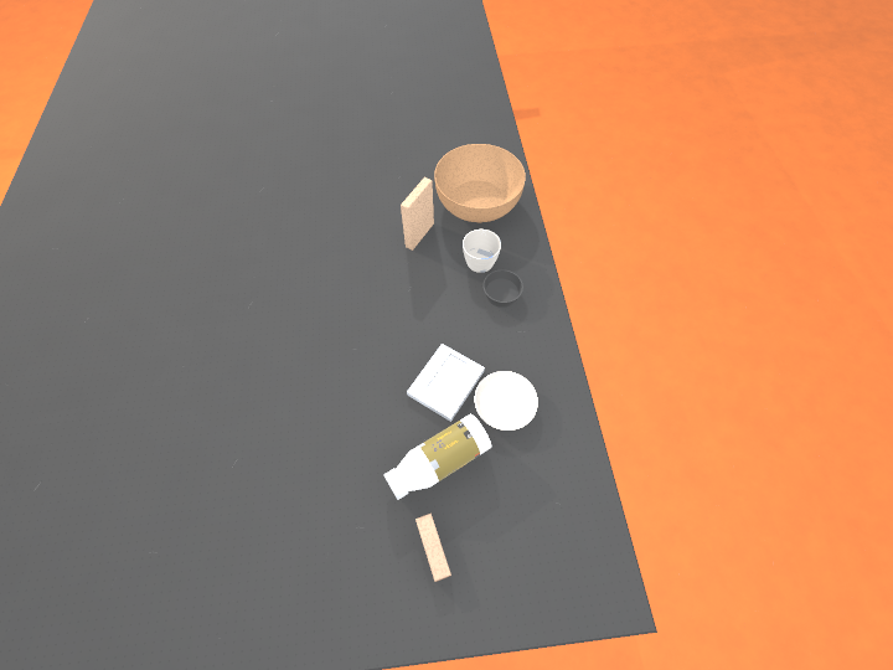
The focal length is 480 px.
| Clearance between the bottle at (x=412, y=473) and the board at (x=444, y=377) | 1.3 centimetres |
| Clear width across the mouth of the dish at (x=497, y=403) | 7.1 centimetres |
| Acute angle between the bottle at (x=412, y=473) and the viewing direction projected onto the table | 58° |
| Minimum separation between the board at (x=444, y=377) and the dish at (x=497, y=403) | 0.8 centimetres |
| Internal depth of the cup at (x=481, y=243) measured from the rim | 3.1 centimetres |
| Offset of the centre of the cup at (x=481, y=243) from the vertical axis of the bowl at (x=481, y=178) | 11.2 centimetres |
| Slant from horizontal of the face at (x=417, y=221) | 90° |
